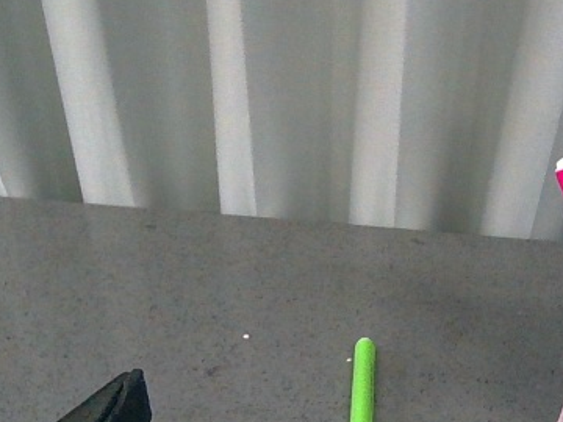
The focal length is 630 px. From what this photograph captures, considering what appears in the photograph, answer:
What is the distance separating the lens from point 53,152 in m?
0.745

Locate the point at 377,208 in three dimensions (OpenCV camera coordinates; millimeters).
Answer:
(103, -2, 665)

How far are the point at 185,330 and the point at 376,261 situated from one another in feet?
0.669

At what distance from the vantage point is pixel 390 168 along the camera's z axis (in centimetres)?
63.2

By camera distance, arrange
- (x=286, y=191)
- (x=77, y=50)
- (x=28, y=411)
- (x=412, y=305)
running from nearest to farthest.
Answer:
1. (x=28, y=411)
2. (x=412, y=305)
3. (x=77, y=50)
4. (x=286, y=191)

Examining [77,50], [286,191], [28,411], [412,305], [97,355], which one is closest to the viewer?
[28,411]

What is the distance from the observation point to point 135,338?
0.505 meters

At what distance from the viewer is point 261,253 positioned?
2.050 ft

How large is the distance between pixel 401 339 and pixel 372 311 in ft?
0.145

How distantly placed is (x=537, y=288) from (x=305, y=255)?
225 millimetres

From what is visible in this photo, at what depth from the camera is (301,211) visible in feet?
2.346

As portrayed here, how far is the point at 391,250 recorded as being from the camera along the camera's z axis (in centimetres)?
63.1

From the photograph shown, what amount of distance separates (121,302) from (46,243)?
14.2 cm

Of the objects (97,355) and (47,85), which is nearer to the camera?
(97,355)

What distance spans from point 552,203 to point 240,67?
34.6 centimetres

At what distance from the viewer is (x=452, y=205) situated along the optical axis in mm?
683

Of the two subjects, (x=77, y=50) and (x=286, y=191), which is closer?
(x=77, y=50)

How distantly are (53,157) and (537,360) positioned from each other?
0.568 metres

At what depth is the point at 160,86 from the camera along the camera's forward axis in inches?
26.94

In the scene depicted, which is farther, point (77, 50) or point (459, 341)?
point (77, 50)

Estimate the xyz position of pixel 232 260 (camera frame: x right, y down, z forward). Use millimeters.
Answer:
(-47, 49, 612)

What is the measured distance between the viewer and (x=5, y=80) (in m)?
0.690

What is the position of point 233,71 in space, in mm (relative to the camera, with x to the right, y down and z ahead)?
(-44, -132, 612)
